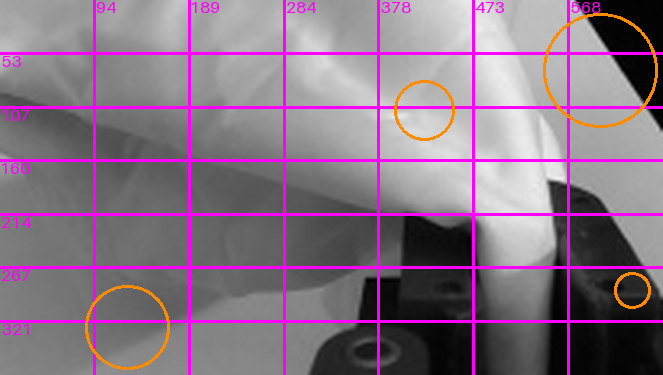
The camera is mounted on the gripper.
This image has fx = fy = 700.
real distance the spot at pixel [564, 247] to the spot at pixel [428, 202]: 0.019 m.
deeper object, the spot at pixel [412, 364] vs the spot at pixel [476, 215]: The spot at pixel [476, 215].
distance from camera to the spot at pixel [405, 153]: 0.094 m.
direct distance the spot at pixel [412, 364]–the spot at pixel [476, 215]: 0.027 m.
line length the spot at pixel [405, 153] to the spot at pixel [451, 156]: 0.006 m.
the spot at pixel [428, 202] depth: 0.092 m.
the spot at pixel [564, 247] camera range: 0.088 m.
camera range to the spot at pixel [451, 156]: 0.094 m.
